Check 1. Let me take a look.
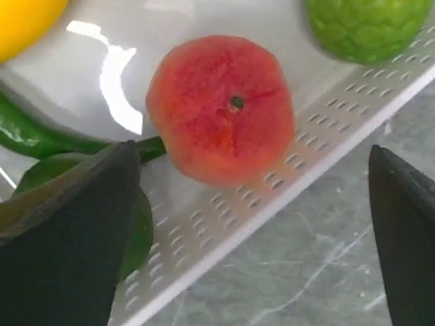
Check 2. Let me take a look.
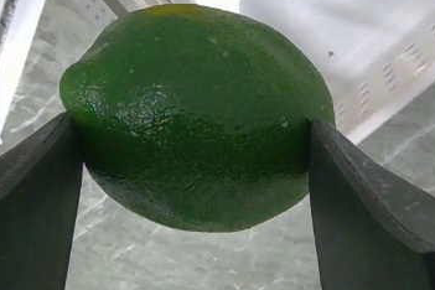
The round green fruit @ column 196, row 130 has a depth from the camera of 0.128m.
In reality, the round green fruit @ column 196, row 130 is 0.067m wide.
